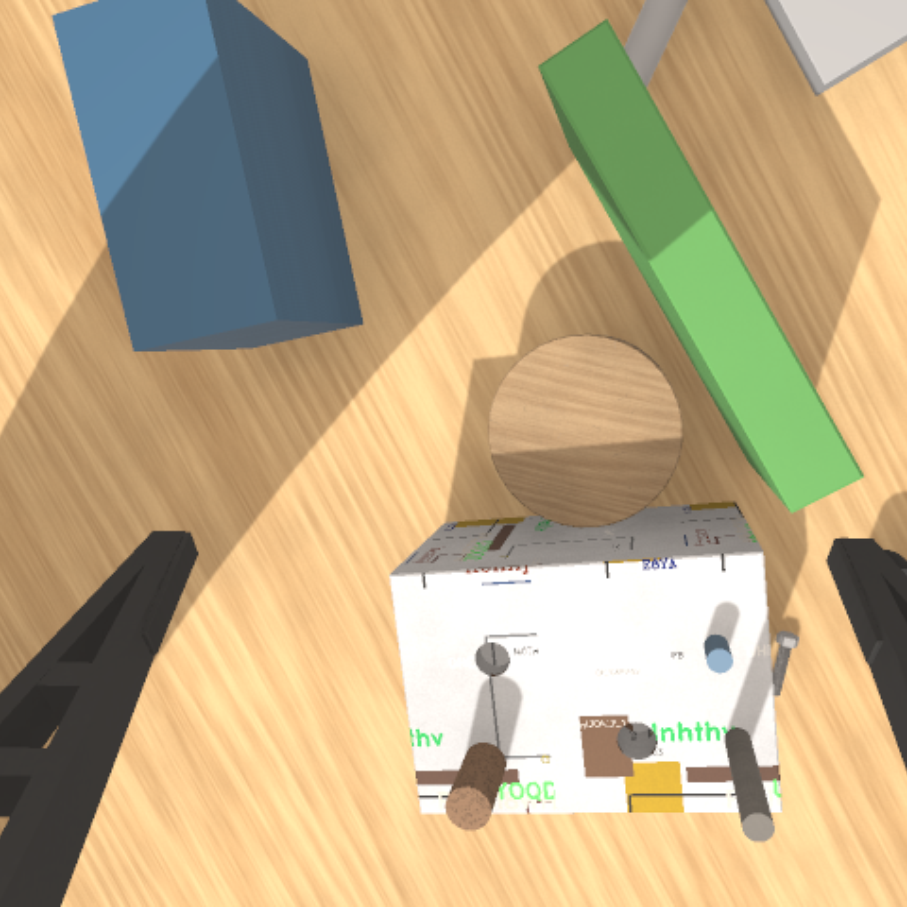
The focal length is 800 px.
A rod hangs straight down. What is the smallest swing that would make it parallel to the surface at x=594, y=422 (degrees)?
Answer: Around 90°.
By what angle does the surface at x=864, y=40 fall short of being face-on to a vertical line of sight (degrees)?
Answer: Around 0°.
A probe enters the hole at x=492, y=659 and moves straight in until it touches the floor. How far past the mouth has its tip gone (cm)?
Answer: Around 0.7 cm.
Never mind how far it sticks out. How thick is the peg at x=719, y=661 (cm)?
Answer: Around 0.6 cm.
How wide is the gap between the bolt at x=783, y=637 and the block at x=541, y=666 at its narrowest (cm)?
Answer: Around 0.6 cm.
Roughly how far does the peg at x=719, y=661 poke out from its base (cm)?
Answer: Around 1.0 cm.
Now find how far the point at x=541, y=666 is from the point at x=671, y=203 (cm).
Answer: Around 12.2 cm.
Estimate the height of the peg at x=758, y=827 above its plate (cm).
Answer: Around 3.8 cm.
